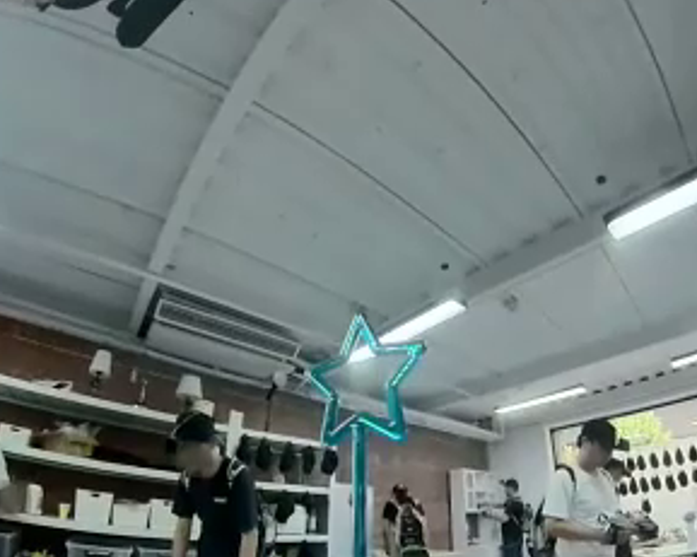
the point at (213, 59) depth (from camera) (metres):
1.58
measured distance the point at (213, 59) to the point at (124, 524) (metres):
2.78
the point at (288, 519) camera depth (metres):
2.54
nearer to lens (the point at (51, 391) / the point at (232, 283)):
point at (51, 391)
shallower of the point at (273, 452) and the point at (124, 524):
point at (124, 524)
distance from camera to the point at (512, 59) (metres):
1.50
